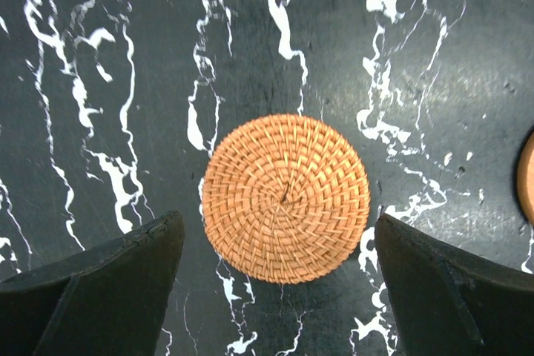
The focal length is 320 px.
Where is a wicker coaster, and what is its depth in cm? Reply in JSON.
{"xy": [285, 193], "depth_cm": 18.2}
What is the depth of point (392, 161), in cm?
18.1
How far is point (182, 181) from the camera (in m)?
0.194
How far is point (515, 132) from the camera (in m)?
0.173
